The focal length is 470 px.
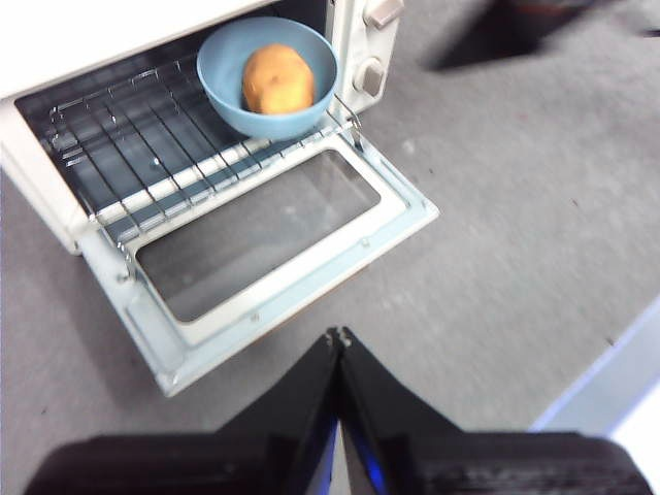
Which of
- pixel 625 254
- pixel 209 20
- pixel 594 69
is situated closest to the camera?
pixel 209 20

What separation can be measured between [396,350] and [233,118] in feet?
0.827

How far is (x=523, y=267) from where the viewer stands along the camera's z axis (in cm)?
48.4

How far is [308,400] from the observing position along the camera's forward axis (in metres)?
0.089

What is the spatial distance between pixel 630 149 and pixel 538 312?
27.9cm

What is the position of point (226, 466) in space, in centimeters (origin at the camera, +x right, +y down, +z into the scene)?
(-1.2, 2.4, 5.2)

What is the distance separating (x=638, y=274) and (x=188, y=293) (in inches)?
18.03

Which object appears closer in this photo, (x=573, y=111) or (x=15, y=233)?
(x=15, y=233)

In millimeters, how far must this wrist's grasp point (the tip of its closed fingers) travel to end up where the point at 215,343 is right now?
277

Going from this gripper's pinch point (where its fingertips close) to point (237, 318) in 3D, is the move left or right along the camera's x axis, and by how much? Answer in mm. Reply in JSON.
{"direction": "left", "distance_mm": 84}

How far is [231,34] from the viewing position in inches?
16.41

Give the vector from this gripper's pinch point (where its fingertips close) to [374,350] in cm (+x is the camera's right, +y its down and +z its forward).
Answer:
(3.3, 6.4, 30.5)

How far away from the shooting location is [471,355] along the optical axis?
43.2 centimetres

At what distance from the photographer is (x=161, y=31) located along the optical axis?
1.031ft

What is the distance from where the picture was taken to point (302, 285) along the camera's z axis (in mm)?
408

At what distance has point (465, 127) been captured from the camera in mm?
580

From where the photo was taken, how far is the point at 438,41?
660 millimetres

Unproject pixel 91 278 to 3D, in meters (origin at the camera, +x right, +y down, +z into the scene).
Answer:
(-0.231, 0.029, 0.441)

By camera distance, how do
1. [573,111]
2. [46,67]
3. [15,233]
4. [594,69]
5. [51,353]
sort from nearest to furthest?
[46,67] → [51,353] → [15,233] → [573,111] → [594,69]

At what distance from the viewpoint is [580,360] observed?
438 millimetres

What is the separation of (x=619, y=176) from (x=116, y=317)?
570mm

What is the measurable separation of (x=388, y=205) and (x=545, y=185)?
7.51 inches

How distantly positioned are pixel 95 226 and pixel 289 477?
15.84 inches

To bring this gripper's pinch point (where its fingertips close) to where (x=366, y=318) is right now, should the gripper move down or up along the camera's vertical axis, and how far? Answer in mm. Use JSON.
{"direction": "down", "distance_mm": 37}

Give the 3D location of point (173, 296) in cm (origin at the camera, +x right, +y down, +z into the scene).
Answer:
(-15.3, 4.5, 43.9)

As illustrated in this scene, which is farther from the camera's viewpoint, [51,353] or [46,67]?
[51,353]
